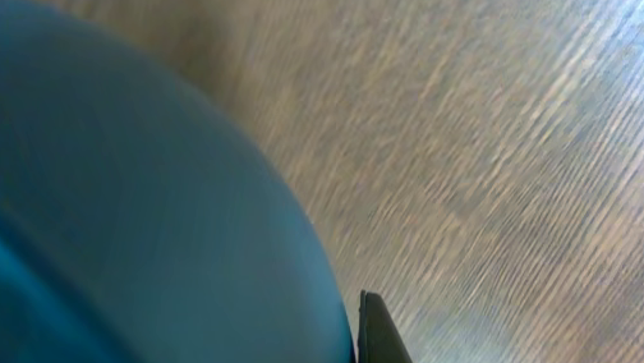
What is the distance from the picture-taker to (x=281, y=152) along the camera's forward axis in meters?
0.175

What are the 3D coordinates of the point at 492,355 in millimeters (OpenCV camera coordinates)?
(72, 73, 174)

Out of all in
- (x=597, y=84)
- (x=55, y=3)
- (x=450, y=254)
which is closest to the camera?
(x=597, y=84)

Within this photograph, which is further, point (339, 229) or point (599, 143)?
point (339, 229)

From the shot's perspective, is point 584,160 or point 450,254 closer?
point 584,160

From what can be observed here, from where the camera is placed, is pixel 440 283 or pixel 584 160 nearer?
pixel 584 160

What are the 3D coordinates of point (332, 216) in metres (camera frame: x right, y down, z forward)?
(0.005, 0.015, 0.177)

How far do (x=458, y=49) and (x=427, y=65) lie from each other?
12 millimetres

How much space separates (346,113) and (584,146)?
84 mm

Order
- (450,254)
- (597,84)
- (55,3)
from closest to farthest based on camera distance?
(597,84), (450,254), (55,3)

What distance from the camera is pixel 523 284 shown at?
0.525 feet

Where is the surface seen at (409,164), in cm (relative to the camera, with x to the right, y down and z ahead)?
(3.4, -0.7, 15.9)

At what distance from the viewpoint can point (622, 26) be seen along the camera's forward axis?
124 millimetres

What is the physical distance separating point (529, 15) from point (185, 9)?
13.0 centimetres

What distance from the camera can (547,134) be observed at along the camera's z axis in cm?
14.1

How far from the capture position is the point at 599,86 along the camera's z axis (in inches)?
5.16

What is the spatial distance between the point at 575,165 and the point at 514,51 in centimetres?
4.5

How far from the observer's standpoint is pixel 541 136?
0.141m

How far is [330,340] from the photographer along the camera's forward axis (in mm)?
69

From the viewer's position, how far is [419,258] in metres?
0.170

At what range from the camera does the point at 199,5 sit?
16.5 centimetres

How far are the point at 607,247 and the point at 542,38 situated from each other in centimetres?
7.8

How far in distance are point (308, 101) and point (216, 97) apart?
0.136ft
